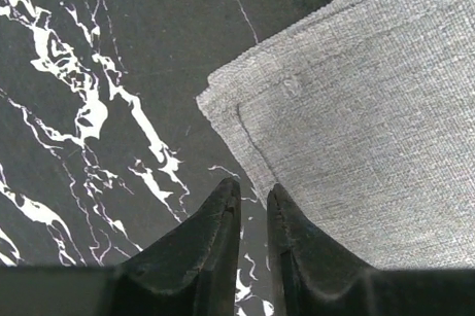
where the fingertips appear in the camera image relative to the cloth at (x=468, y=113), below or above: below
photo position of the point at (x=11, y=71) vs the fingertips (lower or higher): higher
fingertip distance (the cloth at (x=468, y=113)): 7.0 cm
